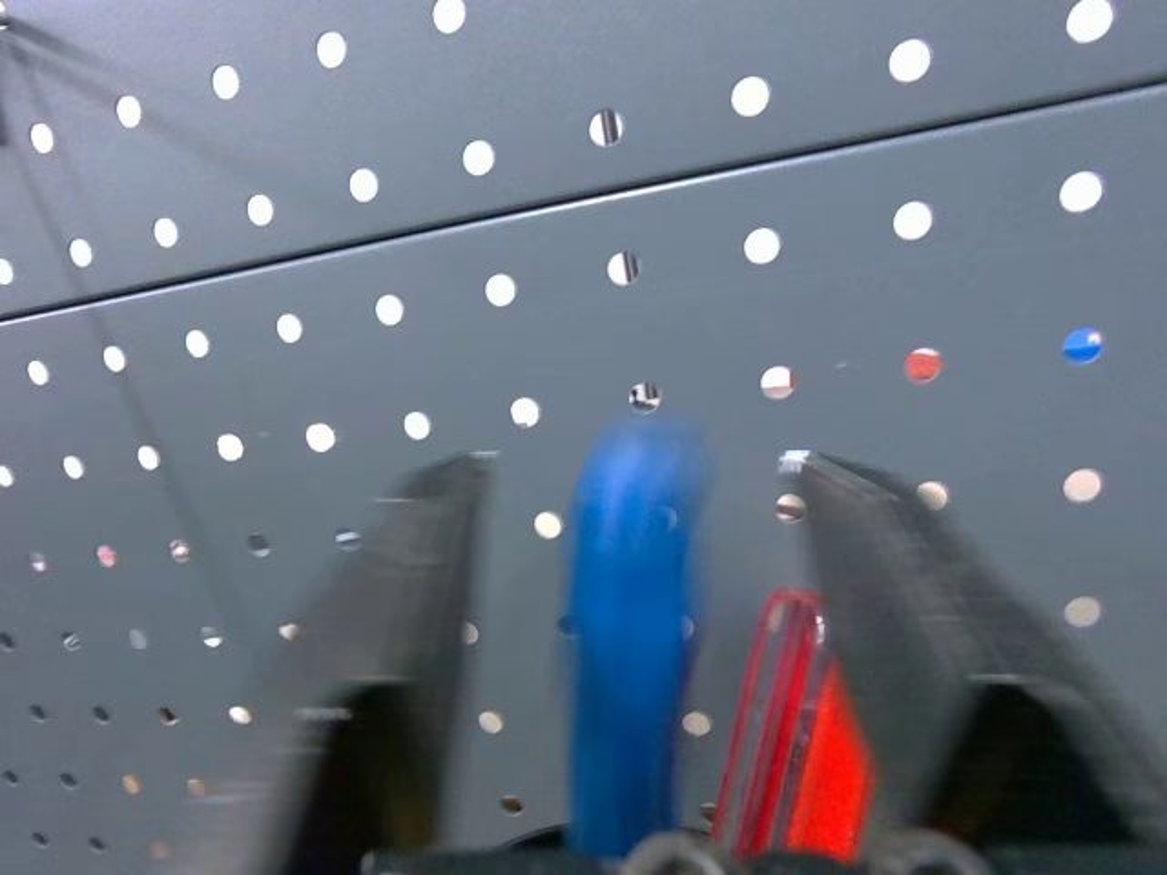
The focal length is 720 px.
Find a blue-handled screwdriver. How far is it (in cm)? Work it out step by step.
Pixel: (631, 637)
Opposite edges: (569, 637), (692, 643)
Apparent span = √((692 - 569)² + (643 - 637)²) = 123 px
Actual span ≈ 1.7 cm
Depth = focal length × actual span / apparent span = 720 × 1.7 / 123 = 10.0 cm
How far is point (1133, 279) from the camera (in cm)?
12.0
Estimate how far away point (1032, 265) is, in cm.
12.3
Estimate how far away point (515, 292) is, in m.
0.149
